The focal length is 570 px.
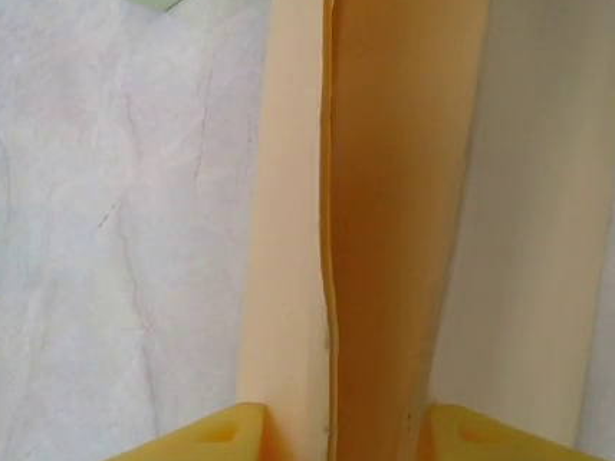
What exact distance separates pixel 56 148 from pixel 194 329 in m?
0.16

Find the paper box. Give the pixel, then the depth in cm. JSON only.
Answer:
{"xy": [394, 165], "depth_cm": 8.4}

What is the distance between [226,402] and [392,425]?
181mm

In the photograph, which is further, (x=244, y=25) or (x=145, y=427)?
(x=145, y=427)

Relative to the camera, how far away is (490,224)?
0.10 m

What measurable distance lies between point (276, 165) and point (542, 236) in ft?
0.22

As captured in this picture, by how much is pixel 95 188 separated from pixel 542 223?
26.2cm

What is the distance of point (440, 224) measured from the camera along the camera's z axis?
0.09 m

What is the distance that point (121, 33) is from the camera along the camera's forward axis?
12.33 inches

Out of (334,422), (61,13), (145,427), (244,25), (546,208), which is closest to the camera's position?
(334,422)

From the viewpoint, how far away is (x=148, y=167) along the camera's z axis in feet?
0.96

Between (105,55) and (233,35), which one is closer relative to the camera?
(233,35)

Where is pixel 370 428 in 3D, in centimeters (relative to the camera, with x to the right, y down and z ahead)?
(0.9, 2.8, 8.0)

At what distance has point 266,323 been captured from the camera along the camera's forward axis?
0.09m

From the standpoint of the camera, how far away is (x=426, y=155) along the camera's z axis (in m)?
0.09

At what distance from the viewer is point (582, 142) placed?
133mm

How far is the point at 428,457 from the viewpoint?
7.9 centimetres

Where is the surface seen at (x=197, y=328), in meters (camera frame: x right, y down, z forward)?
(-0.050, 0.045, 0.264)
